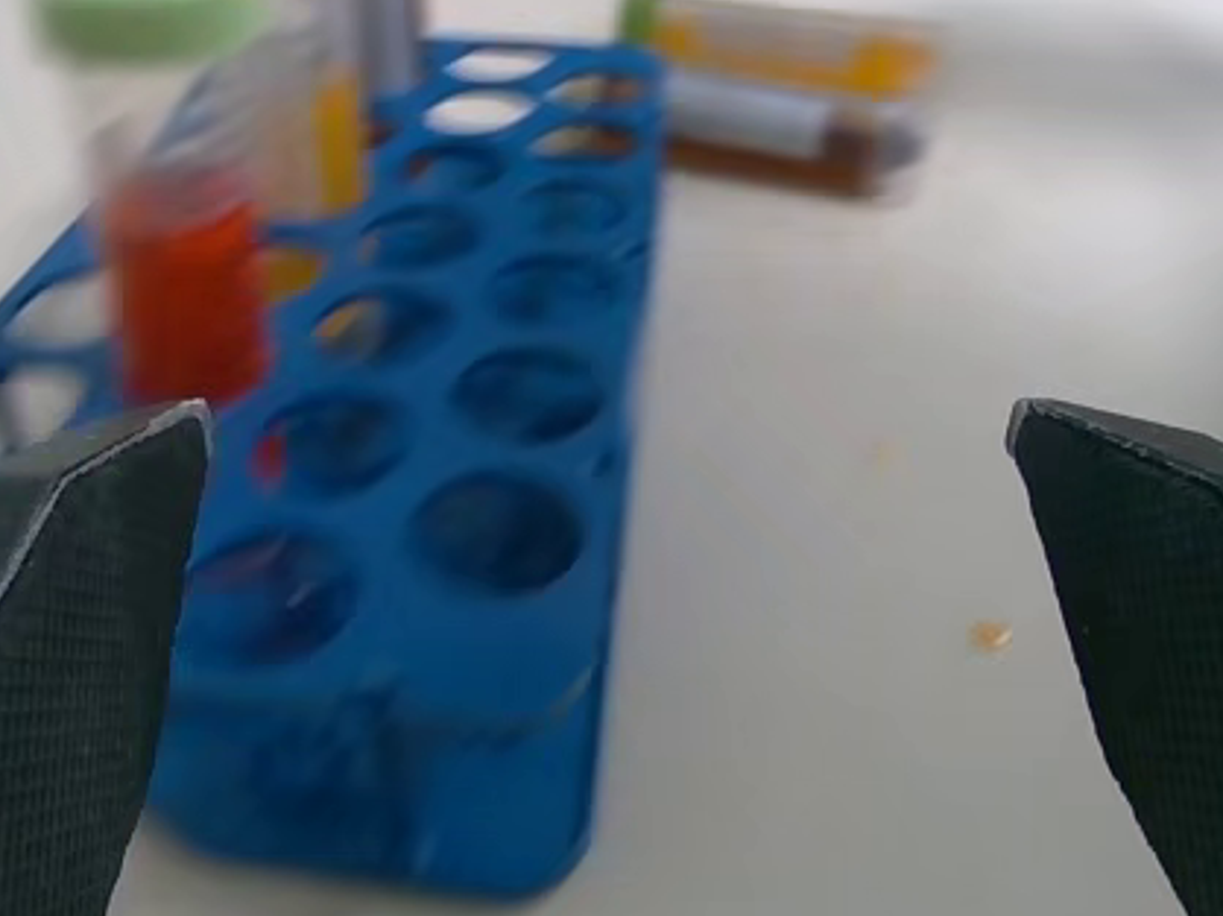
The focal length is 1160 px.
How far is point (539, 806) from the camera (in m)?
0.19
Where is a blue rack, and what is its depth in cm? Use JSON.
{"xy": [390, 659], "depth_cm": 16.1}
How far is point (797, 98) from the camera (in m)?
0.36
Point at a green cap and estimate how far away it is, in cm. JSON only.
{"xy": [118, 1], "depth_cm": 16.8}
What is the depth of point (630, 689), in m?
0.21
